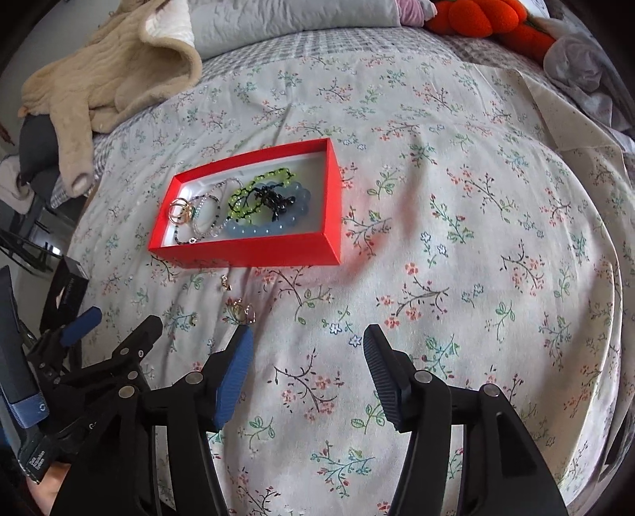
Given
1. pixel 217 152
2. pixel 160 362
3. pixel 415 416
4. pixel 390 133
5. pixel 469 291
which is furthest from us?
pixel 217 152

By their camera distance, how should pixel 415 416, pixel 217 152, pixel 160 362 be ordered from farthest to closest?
pixel 217 152 > pixel 160 362 > pixel 415 416

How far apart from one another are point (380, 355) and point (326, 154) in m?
0.153

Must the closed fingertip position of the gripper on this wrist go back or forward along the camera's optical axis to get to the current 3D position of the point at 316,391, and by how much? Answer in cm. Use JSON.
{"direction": "forward", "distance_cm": 4.0}

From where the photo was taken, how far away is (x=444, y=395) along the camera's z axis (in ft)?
0.208

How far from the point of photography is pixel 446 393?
64 millimetres

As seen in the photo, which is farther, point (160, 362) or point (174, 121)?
point (174, 121)

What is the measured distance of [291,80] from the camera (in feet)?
1.069

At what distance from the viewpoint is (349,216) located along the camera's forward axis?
22.3 centimetres

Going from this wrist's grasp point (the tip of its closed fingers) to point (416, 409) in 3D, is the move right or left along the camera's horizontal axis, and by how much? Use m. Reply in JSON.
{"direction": "right", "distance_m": 0.033}

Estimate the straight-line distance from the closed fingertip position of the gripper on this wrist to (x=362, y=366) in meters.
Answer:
0.068

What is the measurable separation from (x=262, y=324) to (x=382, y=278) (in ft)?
0.346

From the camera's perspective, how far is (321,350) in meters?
0.183

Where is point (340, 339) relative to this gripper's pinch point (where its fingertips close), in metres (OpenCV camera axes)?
(0.021, 0.019, 0.054)

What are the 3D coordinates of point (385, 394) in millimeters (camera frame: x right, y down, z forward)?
(28, 48, 80)

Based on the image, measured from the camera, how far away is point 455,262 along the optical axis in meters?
0.184

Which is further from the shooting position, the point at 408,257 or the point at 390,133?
the point at 390,133

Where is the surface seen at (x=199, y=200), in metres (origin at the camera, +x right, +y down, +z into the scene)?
(-0.119, -0.071, 0.235)

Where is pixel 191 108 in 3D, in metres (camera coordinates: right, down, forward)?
(-0.236, -0.313, 0.365)

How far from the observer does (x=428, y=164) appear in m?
0.218

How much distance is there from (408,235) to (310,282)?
0.306 feet

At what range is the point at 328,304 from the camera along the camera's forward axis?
0.192 meters

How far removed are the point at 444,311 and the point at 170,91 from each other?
604 mm

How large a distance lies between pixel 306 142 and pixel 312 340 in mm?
165

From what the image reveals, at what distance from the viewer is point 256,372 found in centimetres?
18.4

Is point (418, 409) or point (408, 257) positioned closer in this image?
point (418, 409)

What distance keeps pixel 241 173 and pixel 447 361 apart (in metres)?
0.249
